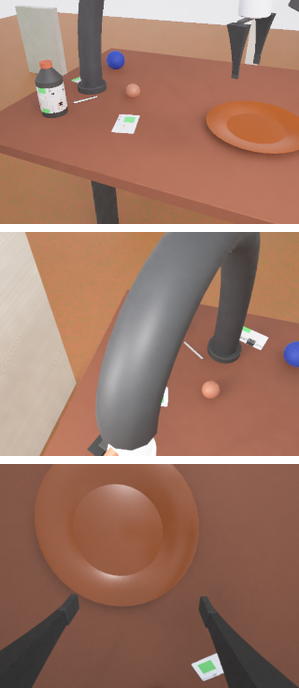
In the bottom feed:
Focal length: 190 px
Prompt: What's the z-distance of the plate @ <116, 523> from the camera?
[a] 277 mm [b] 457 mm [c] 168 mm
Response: a

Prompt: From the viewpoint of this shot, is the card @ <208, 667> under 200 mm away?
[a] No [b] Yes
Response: a

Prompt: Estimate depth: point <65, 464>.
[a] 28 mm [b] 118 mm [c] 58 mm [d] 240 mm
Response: d

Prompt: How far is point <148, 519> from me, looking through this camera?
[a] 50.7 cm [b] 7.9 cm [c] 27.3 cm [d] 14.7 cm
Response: c

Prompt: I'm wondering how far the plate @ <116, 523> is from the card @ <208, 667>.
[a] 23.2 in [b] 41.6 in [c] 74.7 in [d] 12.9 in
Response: d

